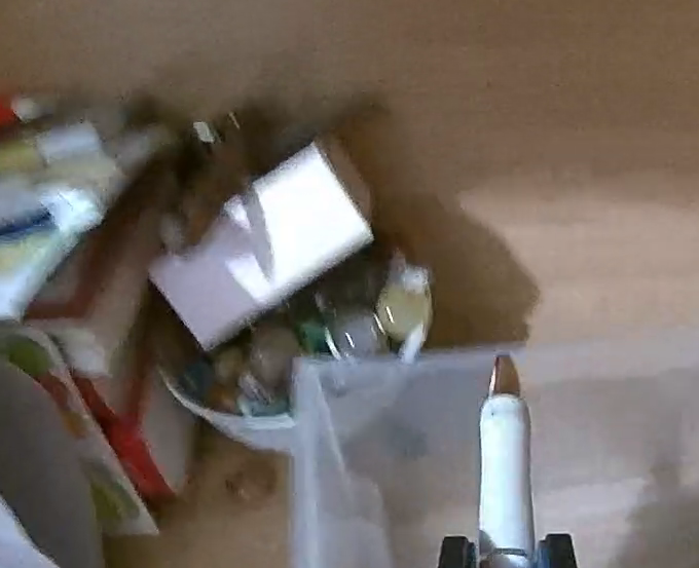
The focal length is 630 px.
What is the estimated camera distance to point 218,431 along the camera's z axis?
271 mm

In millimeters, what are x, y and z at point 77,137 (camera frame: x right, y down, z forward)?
(-99, -55, 208)

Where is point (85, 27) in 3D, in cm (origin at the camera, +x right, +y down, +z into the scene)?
(-11.3, -10.7, 23.1)

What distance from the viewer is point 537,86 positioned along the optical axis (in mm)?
246

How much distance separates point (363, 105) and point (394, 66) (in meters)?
0.021

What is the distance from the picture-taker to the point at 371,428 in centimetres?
20.0

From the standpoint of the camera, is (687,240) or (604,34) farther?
(687,240)

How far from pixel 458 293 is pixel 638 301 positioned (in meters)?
0.096

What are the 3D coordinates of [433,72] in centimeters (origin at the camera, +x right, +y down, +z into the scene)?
(3.0, -8.6, 24.5)

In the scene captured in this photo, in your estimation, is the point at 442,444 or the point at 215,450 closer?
the point at 442,444

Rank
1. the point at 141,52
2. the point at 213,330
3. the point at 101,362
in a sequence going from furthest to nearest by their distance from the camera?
the point at 141,52 > the point at 213,330 > the point at 101,362

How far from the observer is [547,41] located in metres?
0.234

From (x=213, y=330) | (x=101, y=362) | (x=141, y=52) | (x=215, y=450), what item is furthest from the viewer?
(x=215, y=450)

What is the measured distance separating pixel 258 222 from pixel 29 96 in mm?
134

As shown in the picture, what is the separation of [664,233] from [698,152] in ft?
0.153

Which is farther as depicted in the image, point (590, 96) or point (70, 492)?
point (590, 96)

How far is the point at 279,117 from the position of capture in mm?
257

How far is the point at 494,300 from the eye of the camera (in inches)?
12.08

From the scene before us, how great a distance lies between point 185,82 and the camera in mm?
247

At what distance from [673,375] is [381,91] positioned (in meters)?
0.157

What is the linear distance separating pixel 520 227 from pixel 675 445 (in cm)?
12.3

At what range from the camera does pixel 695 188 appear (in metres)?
0.268

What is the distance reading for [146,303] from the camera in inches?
8.93
